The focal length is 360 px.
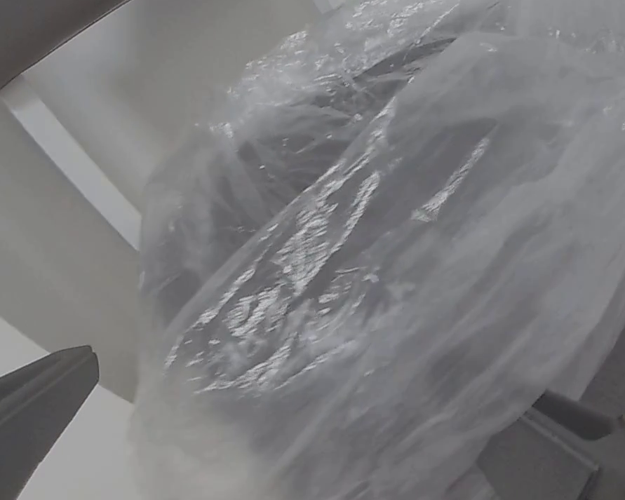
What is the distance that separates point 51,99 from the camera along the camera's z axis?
0.356m

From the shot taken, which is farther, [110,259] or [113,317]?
[110,259]

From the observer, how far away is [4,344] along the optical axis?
0.213 metres

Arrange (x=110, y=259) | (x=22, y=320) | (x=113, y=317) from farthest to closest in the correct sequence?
(x=110, y=259)
(x=113, y=317)
(x=22, y=320)

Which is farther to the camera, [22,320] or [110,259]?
[110,259]

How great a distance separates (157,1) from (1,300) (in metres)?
0.381

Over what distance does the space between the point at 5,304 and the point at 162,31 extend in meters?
0.363

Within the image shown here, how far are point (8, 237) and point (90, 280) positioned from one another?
10.7 cm

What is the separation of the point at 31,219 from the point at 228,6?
0.355 meters

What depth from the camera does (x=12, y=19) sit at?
0.169m

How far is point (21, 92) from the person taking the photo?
0.208 meters

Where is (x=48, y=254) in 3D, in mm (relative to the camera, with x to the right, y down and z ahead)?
(-250, 14, 295)

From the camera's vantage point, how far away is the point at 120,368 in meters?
0.309

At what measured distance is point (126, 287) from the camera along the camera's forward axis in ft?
1.360

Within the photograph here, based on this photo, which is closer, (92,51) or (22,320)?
(22,320)

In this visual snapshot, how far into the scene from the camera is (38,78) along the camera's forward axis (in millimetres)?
337

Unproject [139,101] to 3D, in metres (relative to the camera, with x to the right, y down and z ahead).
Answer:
(-0.223, -0.189, 0.409)

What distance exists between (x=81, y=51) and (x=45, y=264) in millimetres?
268

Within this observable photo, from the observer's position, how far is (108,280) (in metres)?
0.382

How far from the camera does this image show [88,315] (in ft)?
1.006

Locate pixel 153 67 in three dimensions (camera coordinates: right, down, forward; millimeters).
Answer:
(-201, -229, 394)

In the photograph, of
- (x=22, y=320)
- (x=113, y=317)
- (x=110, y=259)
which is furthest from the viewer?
(x=110, y=259)

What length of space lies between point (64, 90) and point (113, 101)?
65 millimetres
